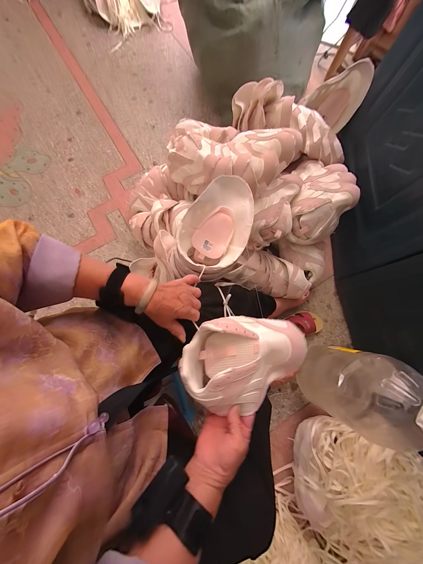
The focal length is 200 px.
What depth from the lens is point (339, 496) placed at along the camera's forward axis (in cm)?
48.4

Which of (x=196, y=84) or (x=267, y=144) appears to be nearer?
(x=267, y=144)

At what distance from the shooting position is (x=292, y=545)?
0.58m

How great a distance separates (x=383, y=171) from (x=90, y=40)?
4.945 ft

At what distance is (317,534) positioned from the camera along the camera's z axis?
632 millimetres

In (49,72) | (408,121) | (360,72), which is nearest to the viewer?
(408,121)

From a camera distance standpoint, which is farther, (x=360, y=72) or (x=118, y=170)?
(x=118, y=170)

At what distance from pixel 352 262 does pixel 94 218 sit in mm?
1021

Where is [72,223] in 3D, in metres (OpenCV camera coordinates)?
(-0.582, -0.245, 0.844)

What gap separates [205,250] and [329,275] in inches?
22.59

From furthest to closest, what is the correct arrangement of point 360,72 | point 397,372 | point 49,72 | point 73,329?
point 49,72 → point 360,72 → point 397,372 → point 73,329

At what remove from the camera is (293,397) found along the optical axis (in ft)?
2.36

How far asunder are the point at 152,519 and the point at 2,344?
0.835 ft

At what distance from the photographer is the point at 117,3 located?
3.338ft

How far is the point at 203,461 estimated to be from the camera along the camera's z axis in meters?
0.29

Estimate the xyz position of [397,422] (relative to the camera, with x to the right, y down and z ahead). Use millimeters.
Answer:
(379, 286, 409)

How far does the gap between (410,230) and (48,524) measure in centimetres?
77.8

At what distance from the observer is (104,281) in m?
0.30

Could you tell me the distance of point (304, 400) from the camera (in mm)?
719

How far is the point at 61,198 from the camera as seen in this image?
0.87m

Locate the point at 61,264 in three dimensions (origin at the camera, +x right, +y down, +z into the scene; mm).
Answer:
(-211, -24, 282)

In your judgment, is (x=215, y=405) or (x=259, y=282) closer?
(x=215, y=405)

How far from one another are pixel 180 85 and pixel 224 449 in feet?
4.64
